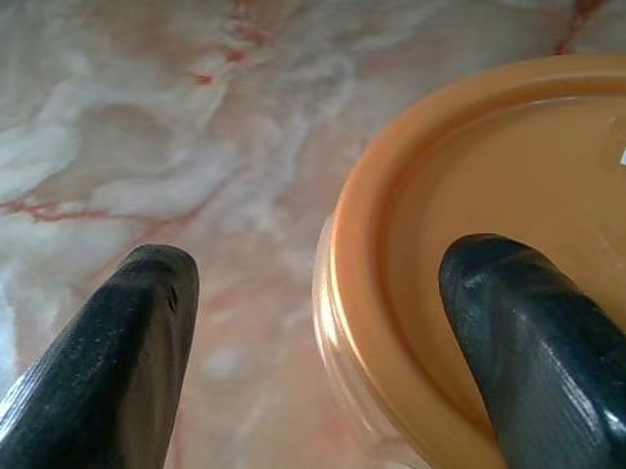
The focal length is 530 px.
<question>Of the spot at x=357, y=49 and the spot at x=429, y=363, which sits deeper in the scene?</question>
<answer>spot at x=357, y=49</answer>
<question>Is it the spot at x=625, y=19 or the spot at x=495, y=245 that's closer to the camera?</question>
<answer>spot at x=495, y=245</answer>
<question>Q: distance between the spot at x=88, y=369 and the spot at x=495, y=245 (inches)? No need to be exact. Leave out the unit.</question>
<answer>3</answer>
